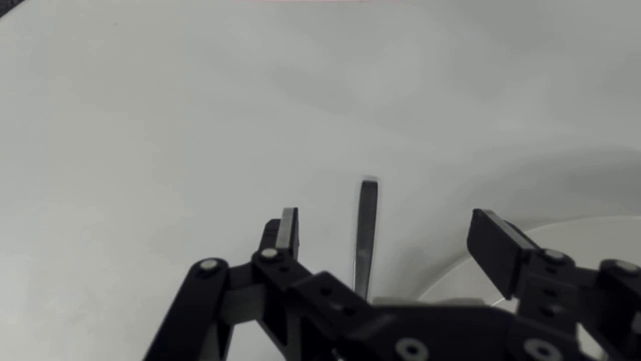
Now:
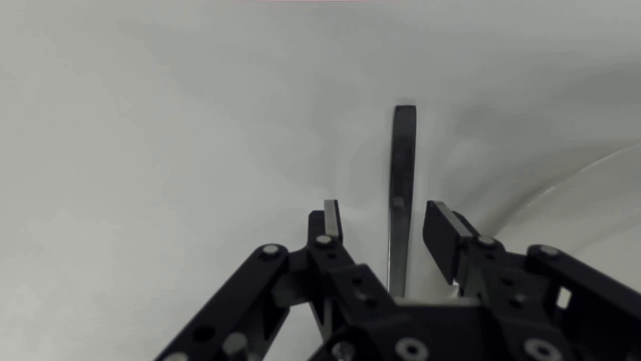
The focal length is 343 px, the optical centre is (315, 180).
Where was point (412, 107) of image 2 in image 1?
[375, 183]
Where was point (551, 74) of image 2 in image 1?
[482, 165]
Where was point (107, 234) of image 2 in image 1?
[128, 262]
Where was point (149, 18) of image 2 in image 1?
[175, 100]
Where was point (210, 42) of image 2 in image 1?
[222, 122]
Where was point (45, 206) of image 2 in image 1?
[78, 237]
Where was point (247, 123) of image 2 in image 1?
[247, 184]
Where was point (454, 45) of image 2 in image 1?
[409, 138]
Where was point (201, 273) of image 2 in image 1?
hidden
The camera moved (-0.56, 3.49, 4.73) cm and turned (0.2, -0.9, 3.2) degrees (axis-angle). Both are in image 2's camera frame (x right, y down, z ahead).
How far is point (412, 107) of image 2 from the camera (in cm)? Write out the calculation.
Match in image 1: (375, 183)
Lens distortion: small
Without the rotation = (375, 183) rotated by (-0.2, 0.9, -3.2) degrees = (381, 181)
Parallax in y = 181 - 107 = 74 px
Pixels from centre = 181 - 180 = 1 px
Depth = (focal length * move down - pixels from centre * move ahead) / parallax = (343 * 3.49 - 1 * 4.73) / 74 = (1197.07 - 4.73) / 74 = 1192.34 / 74 = 16.1 cm
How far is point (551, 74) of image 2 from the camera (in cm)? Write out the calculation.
Match in image 1: (482, 165)
Lens distortion: small
Without the rotation = (482, 165) rotated by (-0.2, 0.9, -3.2) degrees = (488, 157)
Parallax in y = 157 - 74 = 83 px
Pixels from centre = 157 - 180 = -23 px
Depth = (focal length * move down - pixels from centre * move ahead) / parallax = (343 * 3.49 - (-23) * 4.73) / 83 = (1197.07 - (-108.79)) / 83 = 1305.86 / 83 = 15.7 cm
